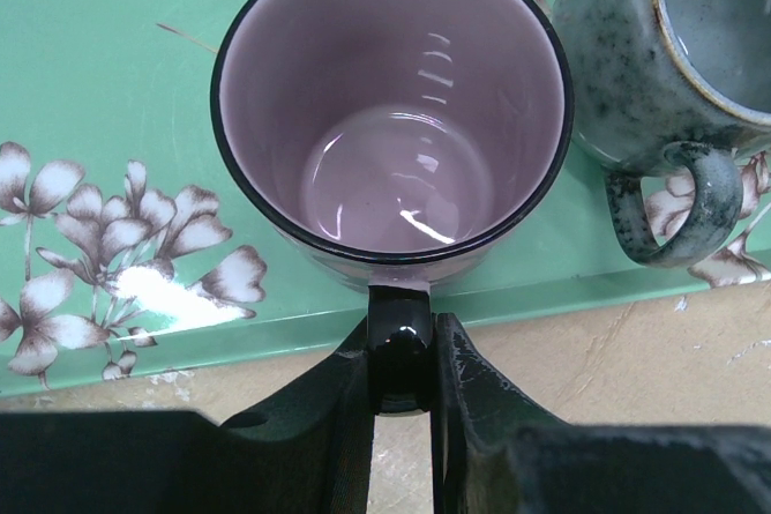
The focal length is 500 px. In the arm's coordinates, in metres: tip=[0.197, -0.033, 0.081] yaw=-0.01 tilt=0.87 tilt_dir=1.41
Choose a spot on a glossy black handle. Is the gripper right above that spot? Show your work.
Glossy black handle: pixel (402, 347)
Spot straight below the gripper: (414, 325)
Gap right in the image ~ -0.006 m
Gap up in the image ~ 0.000 m
Image right, in the arm's axes = (cos(yaw), sin(yaw)) = (cos(-0.01), sin(-0.01)) = (1.000, -0.010)
Image up, in the arm's axes = (-sin(yaw), cos(yaw)) = (0.010, 1.000)
Move = gap right * image right + gap up * image up = -0.006 * (1.000, -0.010) + 0.000 * (0.010, 1.000) = (-0.006, 0.000) m
Goal = tip + move = (0.197, -0.033) + (-0.006, 0.000) = (0.191, -0.033) m
Distance to move = sqrt((-0.006)**2 + 0.000**2) = 0.006 m
Lined up (within 0.02 m)? 0.006 < 0.02, so yes
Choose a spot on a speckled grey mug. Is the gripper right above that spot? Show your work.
Speckled grey mug: pixel (728, 41)
Spot straight below the gripper: (414, 325)
Gap right in the image ~ 0.136 m
Gap up in the image ~ 0.111 m
Image right, in the arm's axes = (cos(yaw), sin(yaw)) = (cos(-0.01), sin(-0.01)) = (1.000, -0.010)
Image up, in the arm's axes = (-sin(yaw), cos(yaw)) = (0.010, 1.000)
Move = gap right * image right + gap up * image up = 0.136 * (1.000, -0.010) + 0.111 * (0.010, 1.000) = (0.137, 0.110) m
Goal = tip + move = (0.197, -0.033) + (0.137, 0.110) = (0.334, 0.077) m
Distance to move = sqrt(0.137**2 + 0.110**2) = 0.176 m
Lined up (within 0.02 m)? 0.176 >= 0.02, so no
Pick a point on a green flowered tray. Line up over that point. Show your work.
Green flowered tray: pixel (82, 87)
Spot straight below the gripper: (414, 325)
Gap right in the image ~ -0.123 m
Gap up in the image ~ 0.087 m
Image right, in the arm's axes = (cos(yaw), sin(yaw)) = (cos(-0.01), sin(-0.01)) = (1.000, -0.010)
Image up, in the arm's axes = (-sin(yaw), cos(yaw)) = (0.010, 1.000)
Move = gap right * image right + gap up * image up = -0.123 * (1.000, -0.010) + 0.087 * (0.010, 1.000) = (-0.122, 0.088) m
Goal = tip + move = (0.197, -0.033) + (-0.122, 0.088) = (0.075, 0.055) m
Distance to move = sqrt((-0.122)**2 + 0.088**2) = 0.150 m
Lined up already (within 0.02 m)? 0.150 >= 0.02, so no
